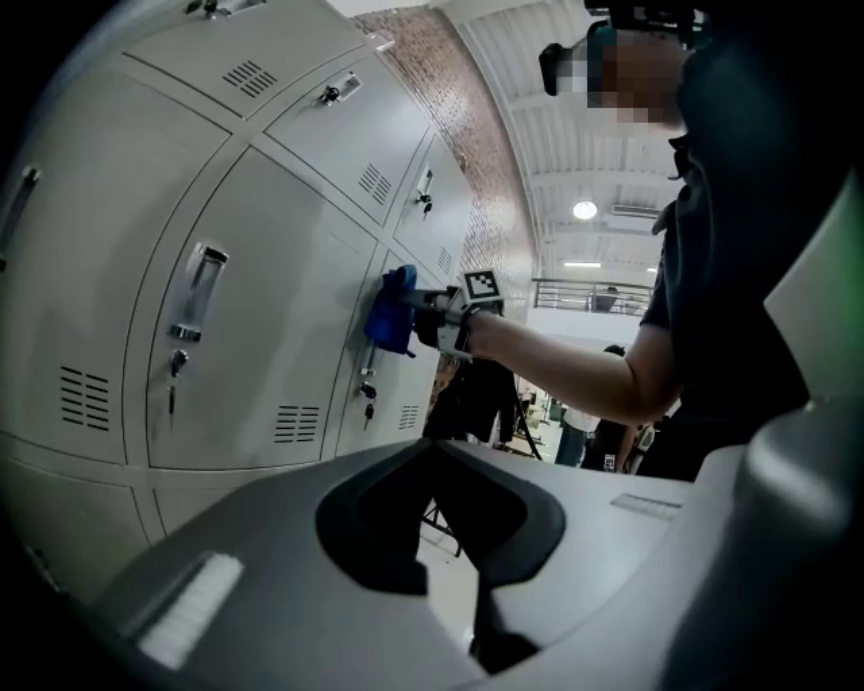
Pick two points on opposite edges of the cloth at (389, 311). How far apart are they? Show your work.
Real size ≈ 14.5 cm
Endpoints: (388, 350), (391, 271)
Apparent size = √((391 - 388)² + (350 - 271)²) = 79 px
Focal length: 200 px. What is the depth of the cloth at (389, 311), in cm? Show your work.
Depth = focal length × real size / apparent size = 200 × 14.5 / 79 = 36.7 cm
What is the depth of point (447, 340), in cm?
33.8
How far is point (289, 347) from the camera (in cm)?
25.4
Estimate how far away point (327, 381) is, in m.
0.312
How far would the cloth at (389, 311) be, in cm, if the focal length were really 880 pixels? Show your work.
Depth = focal length × real size / apparent size = 880 × 14.5 / 79 = 161.5 cm
